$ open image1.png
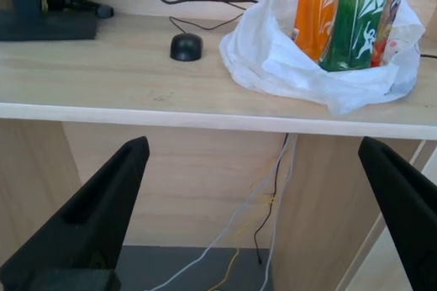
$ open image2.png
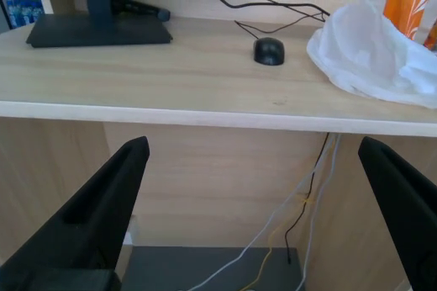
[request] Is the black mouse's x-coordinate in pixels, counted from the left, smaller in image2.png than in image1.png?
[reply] No.
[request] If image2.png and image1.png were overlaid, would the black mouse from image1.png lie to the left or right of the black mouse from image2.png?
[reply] Left.
